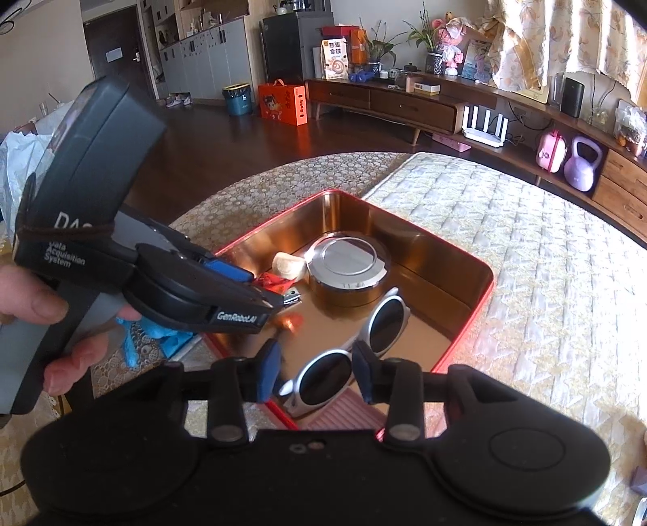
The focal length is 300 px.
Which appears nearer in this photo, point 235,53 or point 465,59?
point 465,59

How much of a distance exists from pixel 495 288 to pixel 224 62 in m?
3.24

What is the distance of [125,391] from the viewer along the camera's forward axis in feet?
0.22

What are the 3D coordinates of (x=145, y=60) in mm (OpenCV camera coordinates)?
(-2704, -3405, 3246)

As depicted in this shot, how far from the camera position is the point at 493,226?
1.118ft

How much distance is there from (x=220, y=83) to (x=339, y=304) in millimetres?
3351

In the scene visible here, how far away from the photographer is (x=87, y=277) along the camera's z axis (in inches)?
3.51

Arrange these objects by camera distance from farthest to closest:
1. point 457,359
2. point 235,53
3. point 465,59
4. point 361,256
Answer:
point 235,53 → point 465,59 → point 361,256 → point 457,359

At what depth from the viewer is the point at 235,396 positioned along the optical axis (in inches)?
2.77

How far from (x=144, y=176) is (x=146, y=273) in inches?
86.51

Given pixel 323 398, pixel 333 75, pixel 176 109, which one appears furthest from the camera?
pixel 176 109

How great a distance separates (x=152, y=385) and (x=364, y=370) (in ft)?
0.23

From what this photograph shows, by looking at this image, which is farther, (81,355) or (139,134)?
(81,355)

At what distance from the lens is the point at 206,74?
8.927ft

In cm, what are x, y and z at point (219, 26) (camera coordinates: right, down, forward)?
(-97.0, -247.2, 209.8)

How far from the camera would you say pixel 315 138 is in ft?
6.09

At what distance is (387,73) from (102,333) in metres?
2.11

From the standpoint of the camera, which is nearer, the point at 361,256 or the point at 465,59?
the point at 361,256

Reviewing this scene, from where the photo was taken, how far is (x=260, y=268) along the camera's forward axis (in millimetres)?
287

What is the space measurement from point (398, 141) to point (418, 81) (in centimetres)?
42.4

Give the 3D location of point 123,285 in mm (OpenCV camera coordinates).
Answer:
(-78, 4, 104)

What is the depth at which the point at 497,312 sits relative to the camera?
250 mm

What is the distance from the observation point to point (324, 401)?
0.20m
